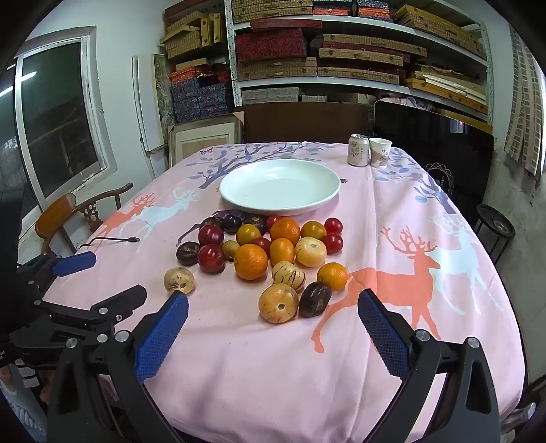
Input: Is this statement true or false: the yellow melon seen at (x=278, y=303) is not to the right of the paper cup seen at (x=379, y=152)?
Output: true
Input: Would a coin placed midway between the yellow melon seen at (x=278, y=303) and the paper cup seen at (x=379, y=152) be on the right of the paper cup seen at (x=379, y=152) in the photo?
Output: no
